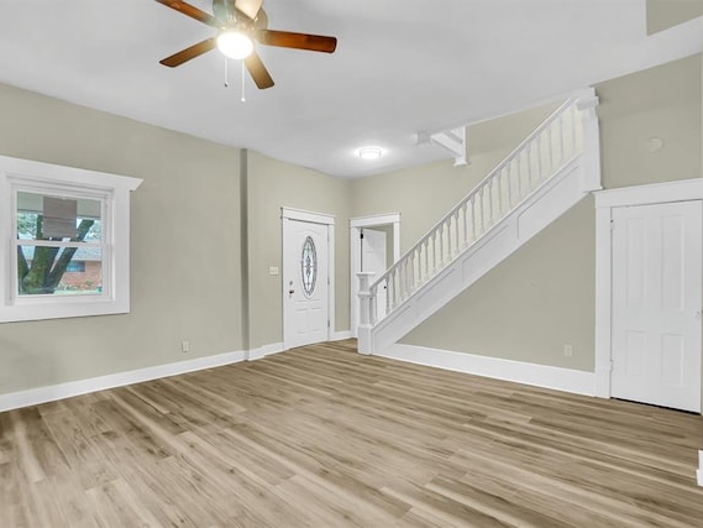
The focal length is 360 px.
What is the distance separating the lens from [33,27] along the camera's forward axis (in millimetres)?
2443

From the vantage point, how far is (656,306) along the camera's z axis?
3412 mm

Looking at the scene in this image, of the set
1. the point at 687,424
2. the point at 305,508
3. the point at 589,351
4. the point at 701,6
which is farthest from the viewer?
the point at 589,351

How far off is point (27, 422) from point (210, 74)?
10.8ft

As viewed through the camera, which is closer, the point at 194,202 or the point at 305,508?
the point at 305,508

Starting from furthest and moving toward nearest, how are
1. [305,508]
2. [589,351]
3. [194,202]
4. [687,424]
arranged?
[194,202] → [589,351] → [687,424] → [305,508]

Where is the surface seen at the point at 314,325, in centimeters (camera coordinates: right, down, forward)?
(-64, 105, 617)

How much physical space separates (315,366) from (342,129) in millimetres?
2989

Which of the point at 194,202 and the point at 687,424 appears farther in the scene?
the point at 194,202

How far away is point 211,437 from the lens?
2.70 metres

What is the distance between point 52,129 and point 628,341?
5.85 metres

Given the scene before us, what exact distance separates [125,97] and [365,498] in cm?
397

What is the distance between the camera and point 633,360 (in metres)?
3.53

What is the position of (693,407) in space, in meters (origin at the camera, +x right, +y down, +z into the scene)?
(2.91, 1.22, 3.26)

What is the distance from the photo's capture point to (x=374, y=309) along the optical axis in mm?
5493

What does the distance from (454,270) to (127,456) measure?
3.80 m

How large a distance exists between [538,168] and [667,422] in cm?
267

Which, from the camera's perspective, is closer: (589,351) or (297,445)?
(297,445)

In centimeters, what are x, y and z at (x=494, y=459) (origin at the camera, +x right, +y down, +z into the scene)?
(94, 129, 246)

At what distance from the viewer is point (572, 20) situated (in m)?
2.59

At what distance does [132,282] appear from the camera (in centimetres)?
394

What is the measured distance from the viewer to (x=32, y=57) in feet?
9.08

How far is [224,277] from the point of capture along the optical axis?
4.83m
